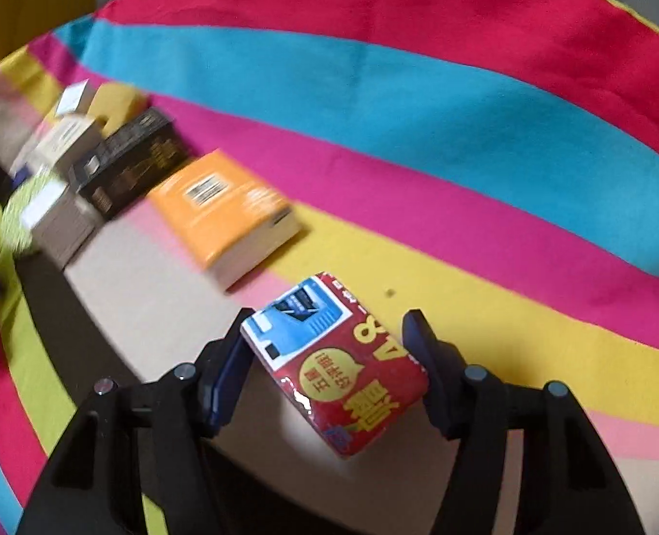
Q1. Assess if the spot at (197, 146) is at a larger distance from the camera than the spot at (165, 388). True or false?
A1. True.

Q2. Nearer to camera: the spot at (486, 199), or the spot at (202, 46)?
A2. The spot at (486, 199).

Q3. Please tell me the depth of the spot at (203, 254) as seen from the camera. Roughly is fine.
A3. About 119 millimeters.

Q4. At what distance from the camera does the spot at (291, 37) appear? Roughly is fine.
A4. About 139 millimeters.

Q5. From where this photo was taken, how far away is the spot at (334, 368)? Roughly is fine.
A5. About 81 millimeters.

